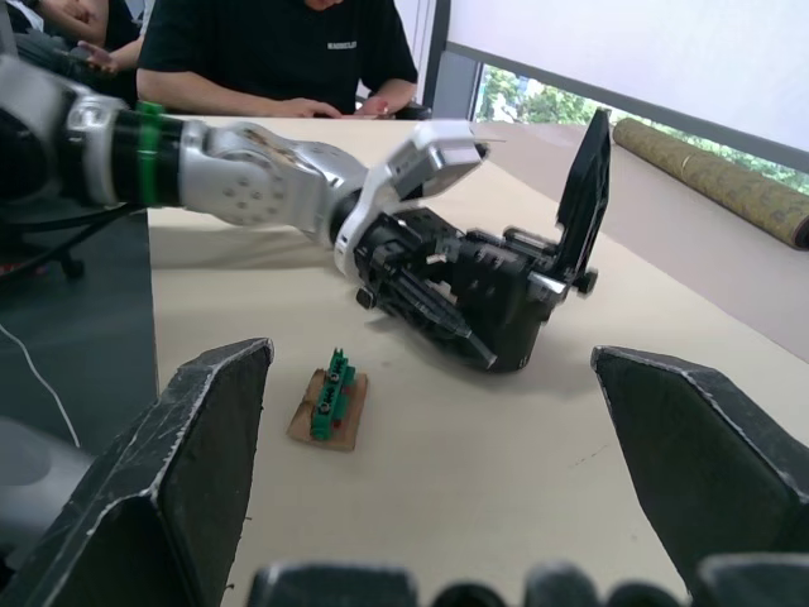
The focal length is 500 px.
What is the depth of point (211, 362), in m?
0.080
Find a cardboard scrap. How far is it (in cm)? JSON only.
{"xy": [344, 436], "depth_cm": 22.3}
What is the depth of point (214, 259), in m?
0.338
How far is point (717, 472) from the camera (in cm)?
6.8
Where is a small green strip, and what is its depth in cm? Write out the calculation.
Pixel: (149, 113)
Edges: (150, 104), (150, 206)
Size in the image = 206 − 104 = 102 px
Real size ≈ 6.3 cm
Depth = focal length × real size ÷ size in the image = 500 × 6.3 ÷ 102 = 30.9 cm
